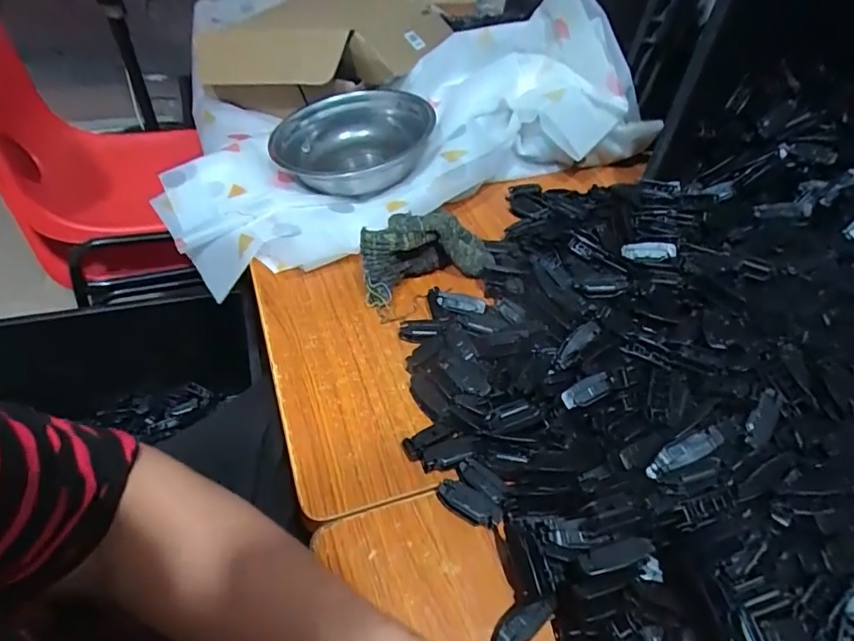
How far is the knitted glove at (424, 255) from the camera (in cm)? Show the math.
Opposite edges: (366, 297), (493, 255)
True size ≈ 13.9 cm
Size in pixels = √((493 - 366)² + (297 - 255)²) = 134 px
Focal length ≈ 520 px
Distance = focal length × true size / size in pixels = 520 × 13.9 / 134 = 53.9 cm
